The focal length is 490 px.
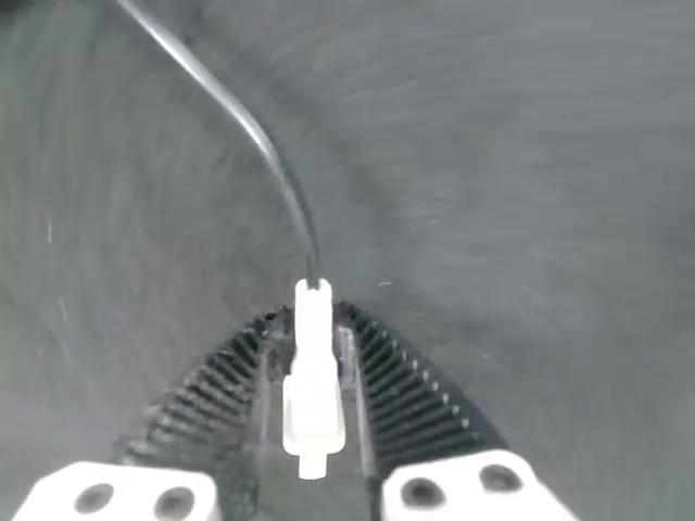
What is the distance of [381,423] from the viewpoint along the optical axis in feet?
0.299

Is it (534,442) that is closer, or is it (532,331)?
(532,331)

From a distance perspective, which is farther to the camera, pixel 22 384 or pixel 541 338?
pixel 22 384

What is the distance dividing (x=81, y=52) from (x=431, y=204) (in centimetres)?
9.6

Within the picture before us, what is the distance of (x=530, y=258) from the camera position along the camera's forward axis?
139 mm

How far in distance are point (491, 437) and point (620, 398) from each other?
101 mm

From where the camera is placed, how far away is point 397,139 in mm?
126

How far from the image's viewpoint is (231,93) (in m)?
0.124

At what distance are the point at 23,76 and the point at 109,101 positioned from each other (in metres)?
0.022

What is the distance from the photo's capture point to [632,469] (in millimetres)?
176

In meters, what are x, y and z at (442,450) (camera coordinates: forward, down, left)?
(0.084, 0.034, -0.017)

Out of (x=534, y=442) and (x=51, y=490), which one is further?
(x=534, y=442)

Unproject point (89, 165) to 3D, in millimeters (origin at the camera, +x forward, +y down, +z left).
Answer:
(136, -24, 69)

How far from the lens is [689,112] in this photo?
0.117 meters

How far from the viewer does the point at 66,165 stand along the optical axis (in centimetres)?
13.7

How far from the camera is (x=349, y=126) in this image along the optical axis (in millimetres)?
126

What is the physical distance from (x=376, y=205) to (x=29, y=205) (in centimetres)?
10.0
